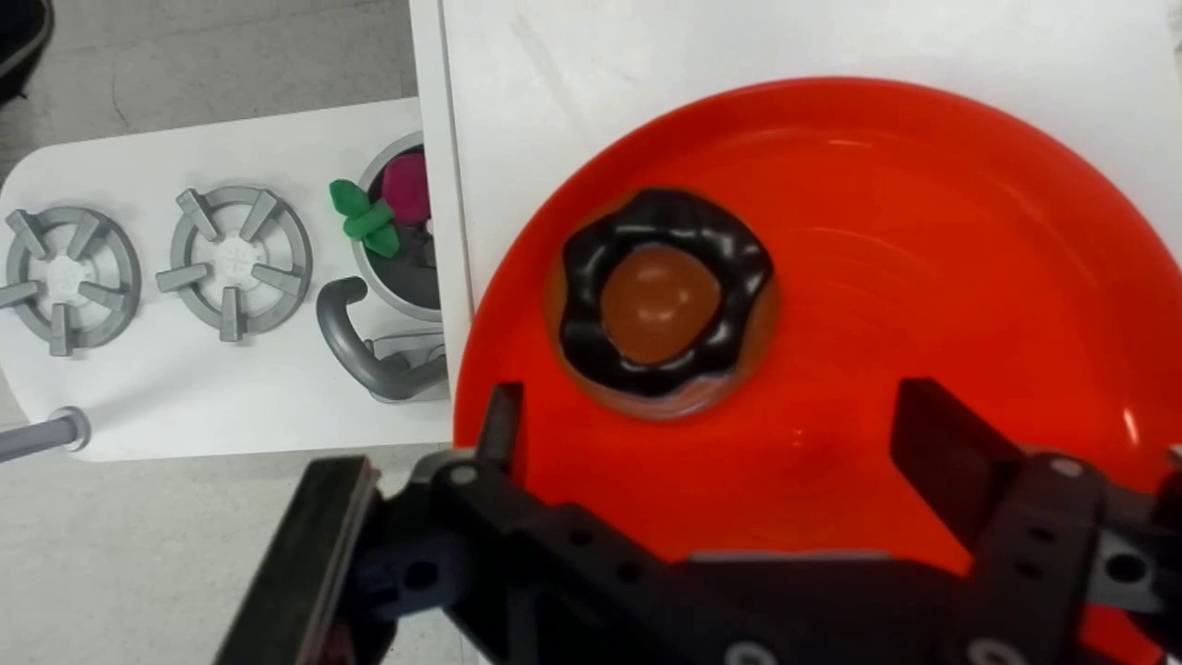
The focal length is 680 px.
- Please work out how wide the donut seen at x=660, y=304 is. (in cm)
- It measures about 5.6 centimetres.
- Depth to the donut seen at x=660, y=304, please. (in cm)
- I'd say 16.7 centimetres.
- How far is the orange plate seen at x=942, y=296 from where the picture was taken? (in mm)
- The camera is 178 millimetres from the orange plate seen at x=942, y=296.
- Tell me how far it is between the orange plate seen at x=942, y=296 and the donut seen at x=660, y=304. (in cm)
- Straight line: 7.6 centimetres.
